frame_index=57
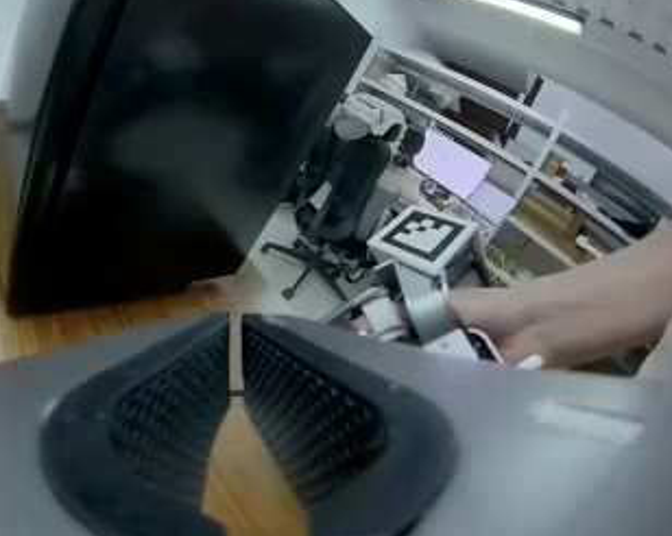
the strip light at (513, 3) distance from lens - 2.05 meters
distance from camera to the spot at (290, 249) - 2.27 meters
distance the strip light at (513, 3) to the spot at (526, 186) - 1.46 meters
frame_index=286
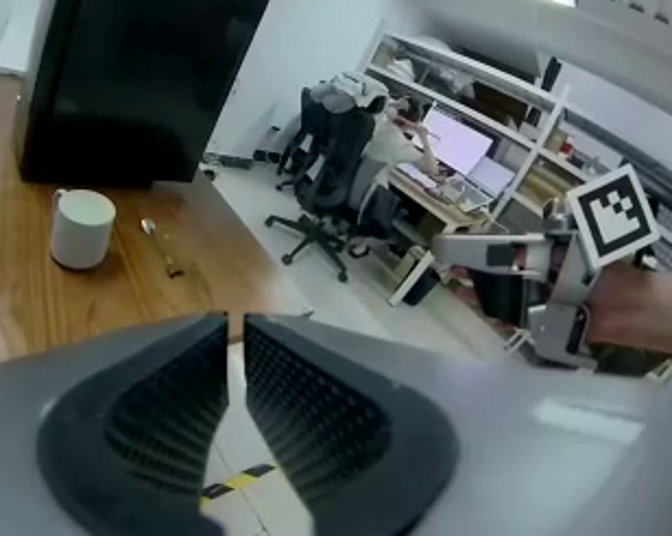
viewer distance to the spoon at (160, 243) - 0.53 meters
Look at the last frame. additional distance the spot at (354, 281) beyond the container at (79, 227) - 2.08 meters
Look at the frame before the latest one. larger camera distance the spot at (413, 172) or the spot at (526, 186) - The spot at (526, 186)
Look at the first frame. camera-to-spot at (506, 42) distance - 3.24 meters
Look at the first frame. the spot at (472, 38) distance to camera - 3.35 meters
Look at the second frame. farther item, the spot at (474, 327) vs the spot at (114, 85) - The spot at (474, 327)
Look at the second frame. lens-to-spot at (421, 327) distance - 2.45 meters
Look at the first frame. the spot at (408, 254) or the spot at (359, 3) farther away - The spot at (359, 3)
